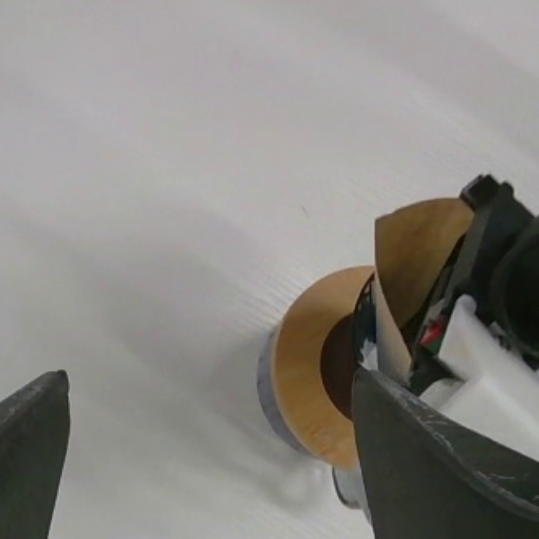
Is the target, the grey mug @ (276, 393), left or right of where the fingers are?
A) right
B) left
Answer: A)
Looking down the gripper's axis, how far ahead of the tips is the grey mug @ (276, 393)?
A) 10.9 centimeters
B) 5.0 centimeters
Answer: A)
